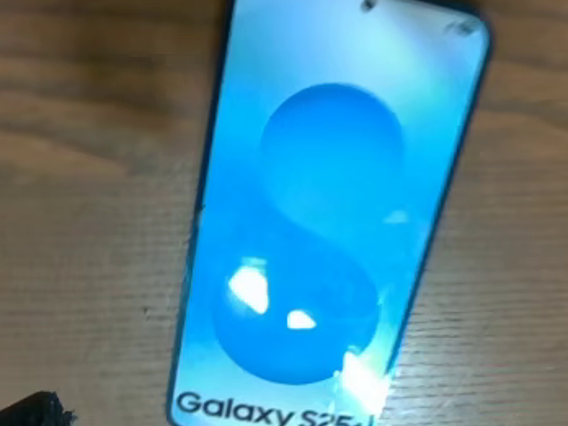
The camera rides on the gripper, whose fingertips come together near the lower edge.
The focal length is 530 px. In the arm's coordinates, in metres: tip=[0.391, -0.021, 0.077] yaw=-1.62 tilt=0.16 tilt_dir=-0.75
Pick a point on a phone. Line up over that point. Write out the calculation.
Phone: pixel (353, 57)
Where the gripper would land: (299, 262)
Offset right in the image ≈ 0.016 m
Offset up in the image ≈ 0.062 m
Image right, in the arm's axes = (cos(yaw), sin(yaw)) = (cos(-1.62), sin(-1.62)) = (-0.049, -0.999)
Image up, in the arm's axes = (-sin(yaw), cos(yaw)) = (0.999, -0.049)
Move = offset right × image right + offset up × image up = 0.016 × (-0.049, -0.999) + 0.062 × (0.999, -0.049) = (0.061, -0.019) m
Target = tip + move = (0.391, -0.021) + (0.061, -0.019) = (0.452, -0.040) m
Length of the move = √(0.061² + (-0.019)²) = 0.064 m
Lined up before moving (within 0.02 m)? 0.064 ≥ 0.02, so no
